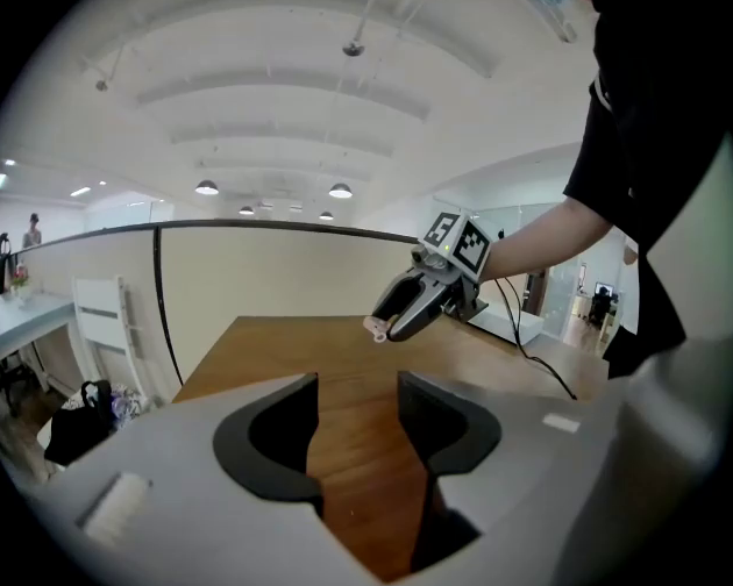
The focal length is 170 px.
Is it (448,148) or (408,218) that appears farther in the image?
(408,218)

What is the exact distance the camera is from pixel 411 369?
12.56 inches

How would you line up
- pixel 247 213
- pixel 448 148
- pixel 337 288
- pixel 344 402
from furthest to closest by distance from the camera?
pixel 247 213 → pixel 448 148 → pixel 337 288 → pixel 344 402

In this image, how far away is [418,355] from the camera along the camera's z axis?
0.370m

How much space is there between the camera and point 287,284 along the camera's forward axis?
0.484 m

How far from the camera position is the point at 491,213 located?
3571mm

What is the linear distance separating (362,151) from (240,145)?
9.765ft

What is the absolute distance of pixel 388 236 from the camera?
0.563m

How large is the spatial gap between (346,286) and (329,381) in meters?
0.325

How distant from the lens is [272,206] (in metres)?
5.055

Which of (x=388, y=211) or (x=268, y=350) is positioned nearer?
(x=268, y=350)

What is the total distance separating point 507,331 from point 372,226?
16.460 ft

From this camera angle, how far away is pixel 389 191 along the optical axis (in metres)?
4.115

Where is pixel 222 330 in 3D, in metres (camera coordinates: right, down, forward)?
(-0.437, 0.119, 0.440)

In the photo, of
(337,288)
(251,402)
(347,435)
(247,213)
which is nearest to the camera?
(251,402)

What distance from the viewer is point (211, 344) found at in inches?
17.04

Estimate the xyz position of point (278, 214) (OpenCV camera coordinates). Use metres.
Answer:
(-2.934, -2.625, 5.180)

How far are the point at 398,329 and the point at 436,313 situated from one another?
0.056 m

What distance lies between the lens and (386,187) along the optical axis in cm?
418.7

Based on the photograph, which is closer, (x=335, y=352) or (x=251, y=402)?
(x=251, y=402)

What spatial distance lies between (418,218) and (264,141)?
12.823 ft

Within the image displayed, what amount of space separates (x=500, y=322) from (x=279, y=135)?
4.821 meters

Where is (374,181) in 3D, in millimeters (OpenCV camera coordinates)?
(237, -3337, 4714)
